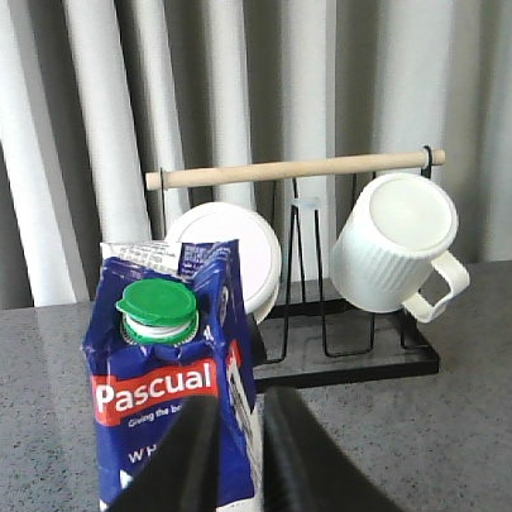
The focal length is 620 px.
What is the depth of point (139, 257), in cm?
27.7
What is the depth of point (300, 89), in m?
0.611
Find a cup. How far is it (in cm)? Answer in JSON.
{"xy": [398, 233], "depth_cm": 44.6}
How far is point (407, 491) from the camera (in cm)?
40.9
